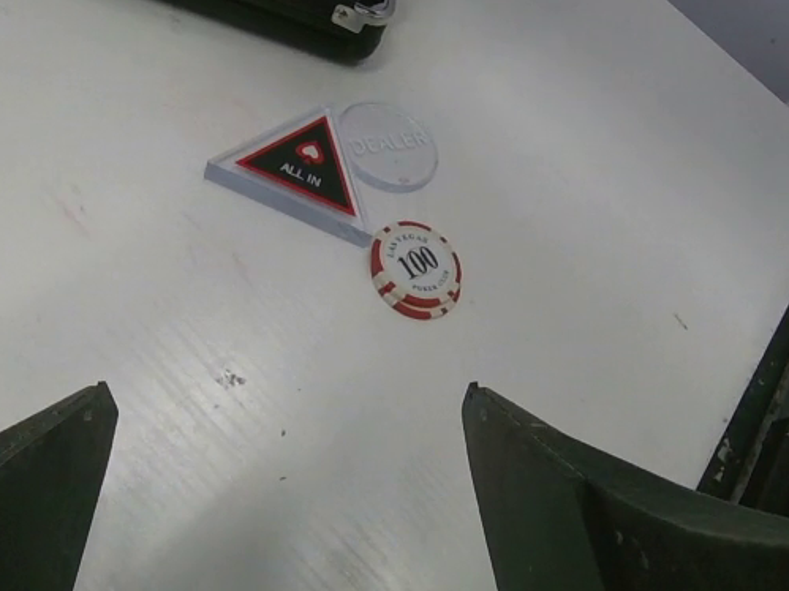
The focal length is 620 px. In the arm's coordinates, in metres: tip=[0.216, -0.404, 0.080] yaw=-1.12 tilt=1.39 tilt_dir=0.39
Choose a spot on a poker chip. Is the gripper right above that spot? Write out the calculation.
Poker chip: pixel (415, 264)
Going straight down, the gripper lands at: (231, 473)
Error right in the picture ≈ 0.070 m
Error up in the picture ≈ 0.092 m
Picture right, in the arm's axes = (cos(yaw), sin(yaw)) = (cos(-1.12), sin(-1.12)) = (0.436, -0.900)
Picture up, in the arm's axes = (-sin(yaw), cos(yaw)) = (0.900, 0.436)
Move = error right * picture right + error up * picture up = 0.070 * (0.436, -0.900) + 0.092 * (0.900, 0.436) = (0.113, -0.023) m
Goal = tip + move = (0.216, -0.404) + (0.113, -0.023) = (0.329, -0.427) m
Length of the move = sqrt(0.113^2 + (-0.023)^2) = 0.115 m
Lined up (within 0.02 m)? 0.115 >= 0.02, so no
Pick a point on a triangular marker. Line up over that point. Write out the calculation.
Triangular marker: pixel (293, 169)
Going straight down, the gripper lands at: (231, 473)
Error right in the picture ≈ 0.015 m
Error up in the picture ≈ 0.123 m
Picture right, in the arm's axes = (cos(yaw), sin(yaw)) = (cos(-1.12), sin(-1.12)) = (0.436, -0.900)
Picture up, in the arm's axes = (-sin(yaw), cos(yaw)) = (0.900, 0.436)
Move = error right * picture right + error up * picture up = 0.015 * (0.436, -0.900) + 0.123 * (0.900, 0.436) = (0.117, 0.040) m
Goal = tip + move = (0.216, -0.404) + (0.117, 0.040) = (0.333, -0.364) m
Length of the move = sqrt(0.117^2 + 0.040^2) = 0.124 m
Lined up already (within 0.02 m)? 0.124 >= 0.02, so no
